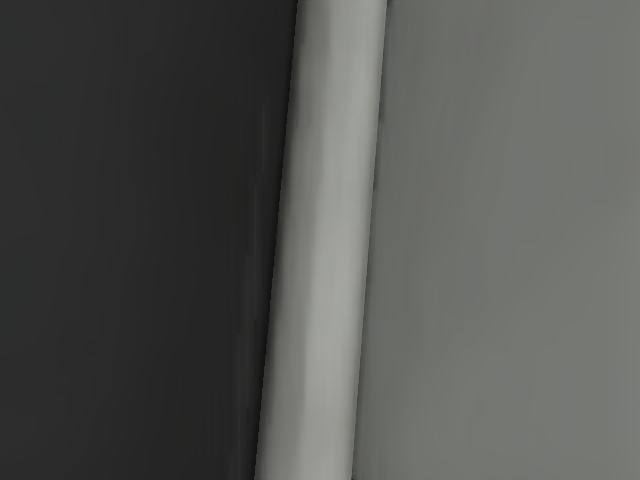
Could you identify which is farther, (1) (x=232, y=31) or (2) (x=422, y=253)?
(1) (x=232, y=31)

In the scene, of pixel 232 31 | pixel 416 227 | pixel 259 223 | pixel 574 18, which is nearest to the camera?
pixel 574 18

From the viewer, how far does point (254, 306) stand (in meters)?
0.346

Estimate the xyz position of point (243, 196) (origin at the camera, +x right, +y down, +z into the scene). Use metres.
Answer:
(-0.081, -0.046, 0.279)

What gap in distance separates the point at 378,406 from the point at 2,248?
255 mm

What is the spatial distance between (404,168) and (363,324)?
27.3 centimetres

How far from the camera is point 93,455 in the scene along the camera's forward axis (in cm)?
12.3

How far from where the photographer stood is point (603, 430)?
4.2cm

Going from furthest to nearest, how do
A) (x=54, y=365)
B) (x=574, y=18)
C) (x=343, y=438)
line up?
(x=343, y=438) > (x=54, y=365) > (x=574, y=18)

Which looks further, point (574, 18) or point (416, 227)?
point (416, 227)

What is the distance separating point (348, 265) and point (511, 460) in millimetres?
359

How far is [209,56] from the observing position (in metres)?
0.193

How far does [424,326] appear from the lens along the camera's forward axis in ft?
0.424

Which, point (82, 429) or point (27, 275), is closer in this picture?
point (27, 275)

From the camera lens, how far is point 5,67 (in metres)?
0.081

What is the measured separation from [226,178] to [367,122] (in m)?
0.286

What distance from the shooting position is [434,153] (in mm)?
135

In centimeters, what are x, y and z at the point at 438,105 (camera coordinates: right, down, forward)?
(6.0, -6.8, 13.5)

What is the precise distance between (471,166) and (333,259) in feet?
1.101

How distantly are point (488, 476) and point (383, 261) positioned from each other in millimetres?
201

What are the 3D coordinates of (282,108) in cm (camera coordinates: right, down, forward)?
(-5.8, -20.3, 40.7)

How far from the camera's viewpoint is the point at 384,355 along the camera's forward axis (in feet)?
0.730

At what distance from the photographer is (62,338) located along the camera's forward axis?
10.4 cm
